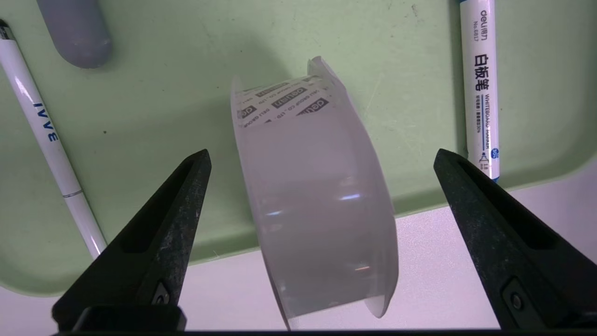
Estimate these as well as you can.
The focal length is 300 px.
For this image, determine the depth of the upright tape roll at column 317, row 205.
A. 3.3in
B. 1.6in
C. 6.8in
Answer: A.
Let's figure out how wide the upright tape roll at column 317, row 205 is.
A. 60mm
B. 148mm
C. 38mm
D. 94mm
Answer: C.
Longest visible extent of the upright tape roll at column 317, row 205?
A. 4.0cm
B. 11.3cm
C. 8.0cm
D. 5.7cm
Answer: C.
